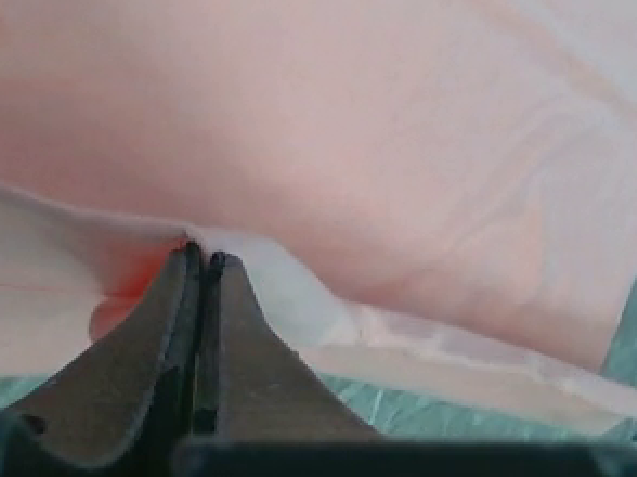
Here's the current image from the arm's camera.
Operator: Please report how much more distance separates the camera from pixel [449, 261] than from pixel [163, 33]. (Unit: centimeters) Roughly is fine. Answer in a sentence.
Robot: The distance from the camera to pixel [449, 261] minus the distance to pixel [163, 33] comes out to 18 cm.
Operator: Work out how far pixel [588, 133] is from the camera's viewpoint. (Unit: centimeters) Roughly is fine. Answer in a sentence.
Robot: The depth of pixel [588, 133] is 59 cm.
Operator: please estimate depth for pixel [525, 374]
(Unit: centimeters) Roughly is fine. Answer in a sentence.
Robot: In this image, the depth of pixel [525, 374] is roughly 54 cm.
